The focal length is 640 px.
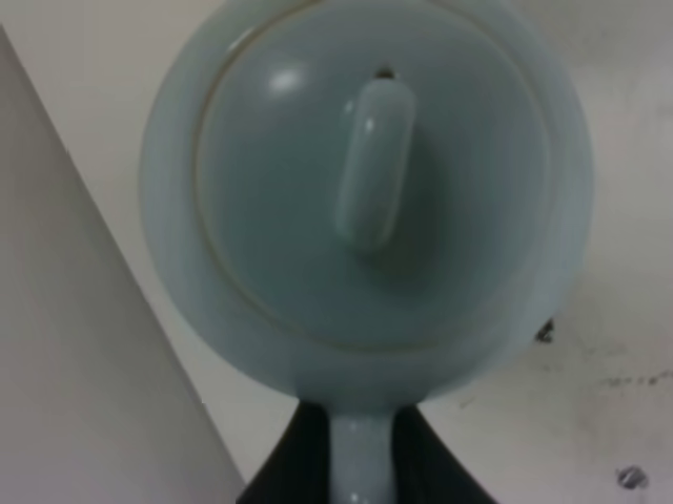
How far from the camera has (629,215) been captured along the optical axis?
201 millimetres

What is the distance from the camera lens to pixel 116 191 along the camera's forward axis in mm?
331

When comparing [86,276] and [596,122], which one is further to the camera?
[86,276]

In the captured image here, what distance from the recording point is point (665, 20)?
176 millimetres

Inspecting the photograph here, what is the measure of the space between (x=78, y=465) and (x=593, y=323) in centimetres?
28.2

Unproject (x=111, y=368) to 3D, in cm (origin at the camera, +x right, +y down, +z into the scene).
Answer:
(-12.8, 6.7, 36.7)

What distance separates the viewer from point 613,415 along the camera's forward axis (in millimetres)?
229

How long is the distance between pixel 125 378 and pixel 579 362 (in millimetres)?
251

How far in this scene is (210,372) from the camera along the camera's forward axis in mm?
339

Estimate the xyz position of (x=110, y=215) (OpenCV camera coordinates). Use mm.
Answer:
(-119, -18, 339)

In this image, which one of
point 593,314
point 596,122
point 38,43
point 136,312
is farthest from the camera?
point 136,312

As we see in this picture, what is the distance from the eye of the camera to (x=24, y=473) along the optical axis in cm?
34.4

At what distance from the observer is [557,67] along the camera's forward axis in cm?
19.3

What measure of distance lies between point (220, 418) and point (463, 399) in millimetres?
148

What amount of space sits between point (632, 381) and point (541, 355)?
0.03 meters

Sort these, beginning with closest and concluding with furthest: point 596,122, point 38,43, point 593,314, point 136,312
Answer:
point 596,122, point 593,314, point 38,43, point 136,312

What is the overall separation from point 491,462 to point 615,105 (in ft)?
0.50

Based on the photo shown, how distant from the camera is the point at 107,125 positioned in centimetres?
31.6

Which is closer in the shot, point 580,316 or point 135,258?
point 580,316

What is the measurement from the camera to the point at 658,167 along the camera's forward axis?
0.19m

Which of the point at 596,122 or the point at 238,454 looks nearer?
the point at 596,122

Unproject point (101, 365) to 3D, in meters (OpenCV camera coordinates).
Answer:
(-0.133, 0.066, 0.366)

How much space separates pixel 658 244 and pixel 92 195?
272mm
